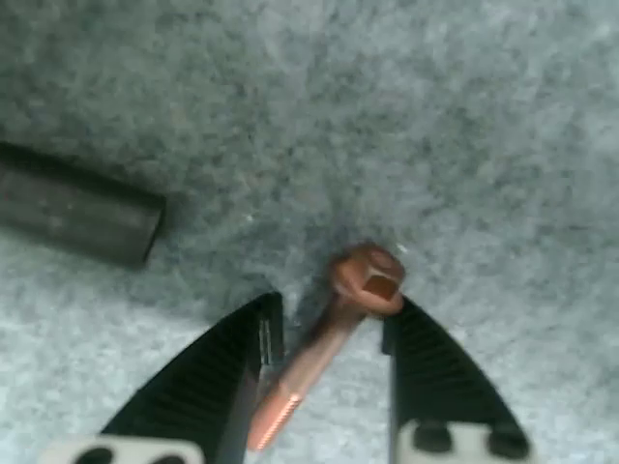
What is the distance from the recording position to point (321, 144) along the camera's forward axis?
101mm

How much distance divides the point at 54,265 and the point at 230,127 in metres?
0.055

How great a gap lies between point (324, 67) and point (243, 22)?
1.9 centimetres

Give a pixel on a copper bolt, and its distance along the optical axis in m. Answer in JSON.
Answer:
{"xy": [363, 278], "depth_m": 0.100}

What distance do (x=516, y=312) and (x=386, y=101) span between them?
0.253 ft

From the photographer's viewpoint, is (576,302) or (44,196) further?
(576,302)

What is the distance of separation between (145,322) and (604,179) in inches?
4.98

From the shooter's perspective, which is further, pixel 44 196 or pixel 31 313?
pixel 31 313

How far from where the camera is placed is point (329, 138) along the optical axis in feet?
0.330

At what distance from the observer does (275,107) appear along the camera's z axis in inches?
3.78

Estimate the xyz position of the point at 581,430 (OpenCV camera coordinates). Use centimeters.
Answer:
(10.0, 7.3, 16.0)

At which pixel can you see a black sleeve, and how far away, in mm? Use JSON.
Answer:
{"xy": [76, 209], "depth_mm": 86}

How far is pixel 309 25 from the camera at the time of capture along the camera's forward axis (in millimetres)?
90

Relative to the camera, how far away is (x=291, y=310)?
12.1 centimetres

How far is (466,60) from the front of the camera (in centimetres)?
9.7

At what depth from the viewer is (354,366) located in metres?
0.133

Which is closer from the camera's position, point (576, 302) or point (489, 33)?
point (489, 33)

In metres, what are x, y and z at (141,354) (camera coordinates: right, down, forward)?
(-0.046, 0.034, 0.121)

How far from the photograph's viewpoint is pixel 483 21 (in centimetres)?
9.3
